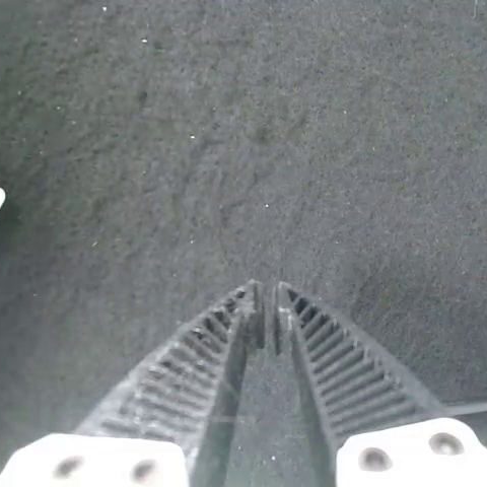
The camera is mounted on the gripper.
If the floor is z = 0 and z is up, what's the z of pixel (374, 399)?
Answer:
0.072m.
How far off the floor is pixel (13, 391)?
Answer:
0.000m.
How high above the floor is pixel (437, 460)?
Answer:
0.086m.
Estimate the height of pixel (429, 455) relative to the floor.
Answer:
0.085m.
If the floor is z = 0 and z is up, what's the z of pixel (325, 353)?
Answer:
0.059m.
